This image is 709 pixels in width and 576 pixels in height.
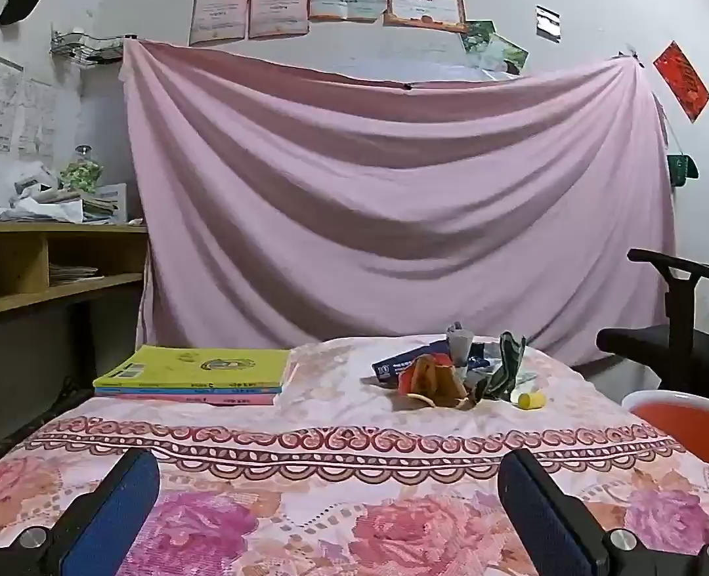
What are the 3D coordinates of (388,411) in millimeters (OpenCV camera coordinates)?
(30, 105, 332)

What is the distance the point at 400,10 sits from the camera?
1.154 m

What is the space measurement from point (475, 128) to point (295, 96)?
0.557m

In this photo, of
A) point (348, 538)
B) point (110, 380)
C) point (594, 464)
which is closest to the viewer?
point (348, 538)

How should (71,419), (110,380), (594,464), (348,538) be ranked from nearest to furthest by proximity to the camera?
(348,538), (594,464), (71,419), (110,380)

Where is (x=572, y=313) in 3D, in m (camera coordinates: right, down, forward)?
(0.719, 0.066, 1.191)

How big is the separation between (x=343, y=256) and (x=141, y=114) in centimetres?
77.1

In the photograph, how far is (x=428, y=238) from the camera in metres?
1.157

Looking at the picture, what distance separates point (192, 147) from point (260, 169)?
0.723ft

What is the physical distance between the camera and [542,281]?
3.899 feet

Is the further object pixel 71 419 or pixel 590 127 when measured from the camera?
pixel 590 127

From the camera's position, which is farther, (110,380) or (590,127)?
(590,127)

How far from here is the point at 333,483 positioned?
23.1cm

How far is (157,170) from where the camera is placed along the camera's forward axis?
1051 mm

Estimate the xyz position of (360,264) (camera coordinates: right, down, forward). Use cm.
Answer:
(1.8, -6.7, 116.4)

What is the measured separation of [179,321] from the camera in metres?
1.064

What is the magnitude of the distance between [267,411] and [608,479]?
0.919ft

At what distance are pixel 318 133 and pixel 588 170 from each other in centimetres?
91.3

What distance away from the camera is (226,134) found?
3.557 feet

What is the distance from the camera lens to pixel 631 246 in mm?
1204

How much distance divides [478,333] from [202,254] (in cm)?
84.9

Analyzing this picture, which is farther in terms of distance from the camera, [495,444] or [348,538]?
[495,444]

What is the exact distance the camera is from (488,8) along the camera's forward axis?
1163 millimetres
